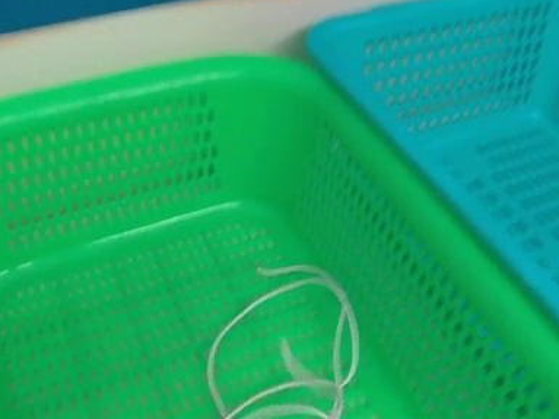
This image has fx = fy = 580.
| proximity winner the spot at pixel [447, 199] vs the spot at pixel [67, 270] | The spot at pixel [447, 199] |
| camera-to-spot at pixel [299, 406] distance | 11 inches |
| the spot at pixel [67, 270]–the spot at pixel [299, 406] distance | 6 inches |
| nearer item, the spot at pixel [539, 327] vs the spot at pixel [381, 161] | The spot at pixel [539, 327] |
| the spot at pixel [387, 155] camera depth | 11 inches |
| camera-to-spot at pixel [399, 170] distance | 11 inches |
